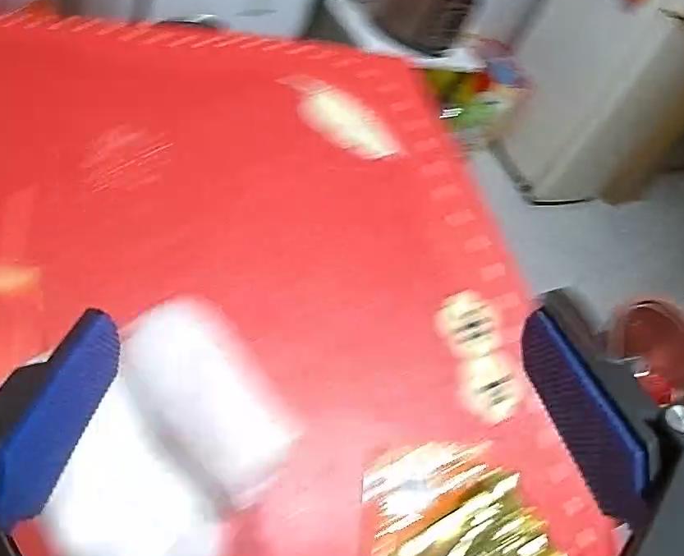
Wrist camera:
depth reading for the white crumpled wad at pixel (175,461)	25.5 centimetres
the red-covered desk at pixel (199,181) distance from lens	39.8 centimetres
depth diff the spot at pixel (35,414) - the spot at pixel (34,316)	-21.6 centimetres
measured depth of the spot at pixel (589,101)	144.4 centimetres
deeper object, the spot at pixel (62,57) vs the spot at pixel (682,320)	the spot at pixel (682,320)
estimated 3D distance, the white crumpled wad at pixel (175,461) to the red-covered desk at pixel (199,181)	23.2 centimetres
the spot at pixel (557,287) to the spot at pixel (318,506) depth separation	129.3 centimetres
